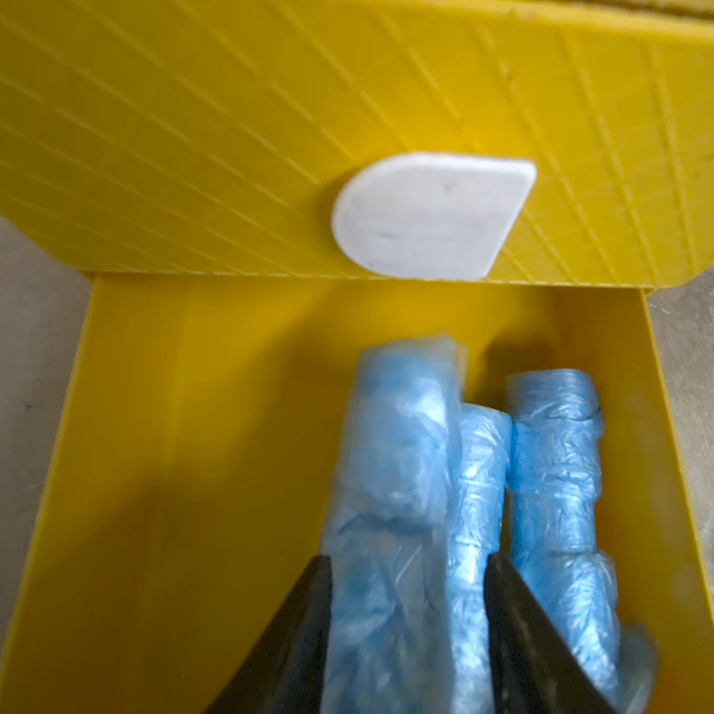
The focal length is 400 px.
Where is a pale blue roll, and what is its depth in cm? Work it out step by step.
Pixel: (383, 536)
Edge pixels: (326, 523), (445, 528)
Apparent size = √((445 − 326)² + (528 − 523)²) = 119 px
Real size ≈ 3.2 cm
Distance from the camera = focal length × real size ÷ apparent size = 400 × 3.2 ÷ 119 = 10.8 cm
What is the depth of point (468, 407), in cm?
14.9
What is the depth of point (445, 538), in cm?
10.6
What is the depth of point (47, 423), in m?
0.17
